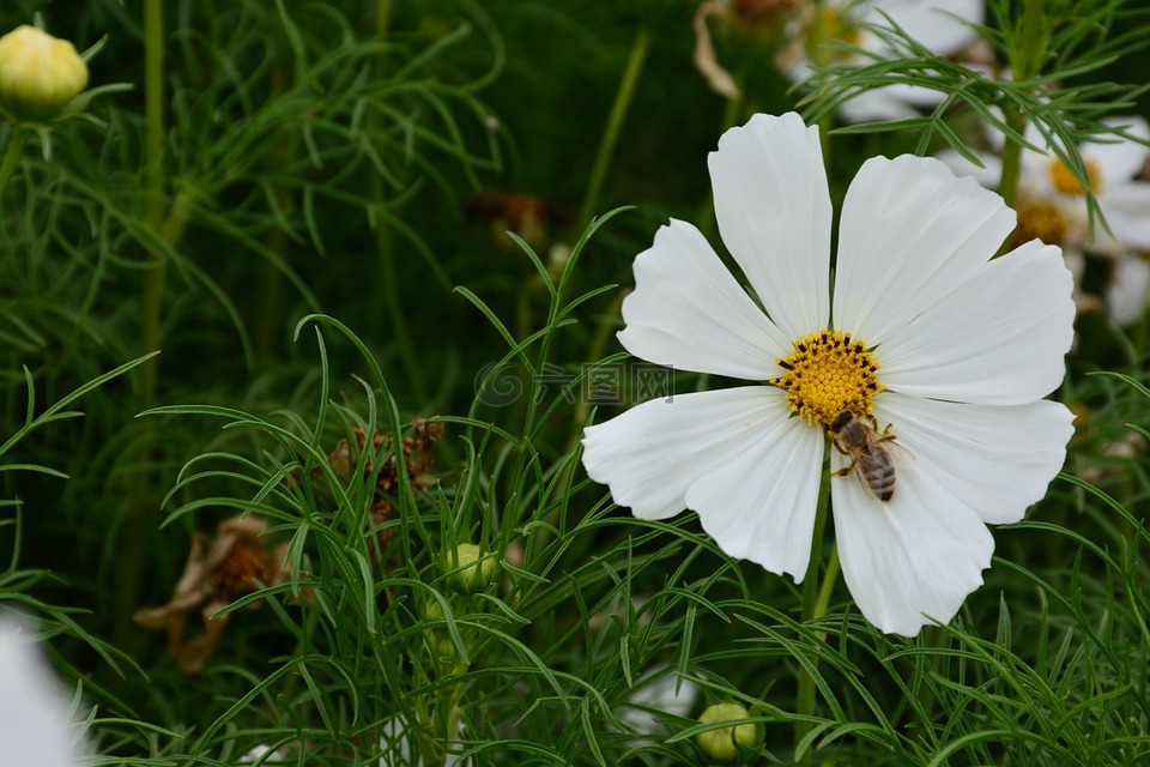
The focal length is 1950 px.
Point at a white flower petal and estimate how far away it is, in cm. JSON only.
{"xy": [718, 470], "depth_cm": 25.8}
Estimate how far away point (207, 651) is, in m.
0.320
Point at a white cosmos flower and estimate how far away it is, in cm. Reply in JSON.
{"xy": [893, 322], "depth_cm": 27.1}
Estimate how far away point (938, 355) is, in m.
0.269
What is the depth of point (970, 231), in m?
0.264
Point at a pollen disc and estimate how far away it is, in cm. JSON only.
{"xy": [829, 376], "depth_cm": 26.6}
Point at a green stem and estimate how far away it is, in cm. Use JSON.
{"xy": [615, 122], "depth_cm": 37.6}
